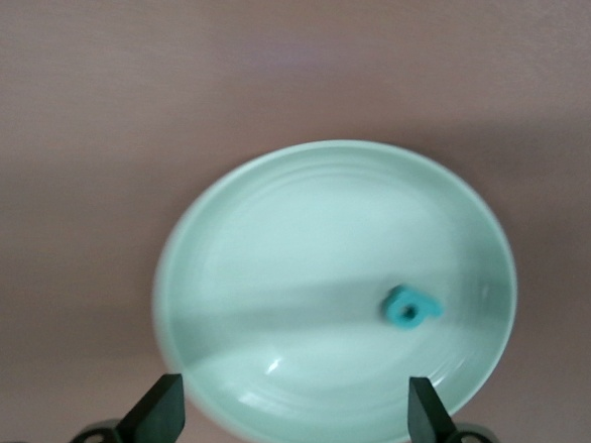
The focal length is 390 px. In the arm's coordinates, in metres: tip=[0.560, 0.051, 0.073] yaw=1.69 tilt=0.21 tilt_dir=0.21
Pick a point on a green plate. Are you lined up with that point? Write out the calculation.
Green plate: at (280, 264)
Where the gripper would land: (303, 302)
Offset right in the picture ≈ -0.012 m
Offset up in the picture ≈ 0.025 m
Picture right, in the arm's axes = (cos(yaw), sin(yaw)) = (cos(1.69), sin(1.69)) = (-0.119, 0.993)
Picture up, in the arm's axes = (-sin(yaw), cos(yaw)) = (-0.993, -0.119)
Move = offset right × picture right + offset up × picture up = -0.012 × (-0.119, 0.993) + 0.025 × (-0.993, -0.119) = (-0.023, -0.015) m
Goal = tip + move = (0.560, 0.051) + (-0.023, -0.015) = (0.537, 0.036) m
Length of the move = √((-0.023)² + (-0.015)²) = 0.027 m
Lined up (within 0.02 m)? 0.027 ≥ 0.02, so no
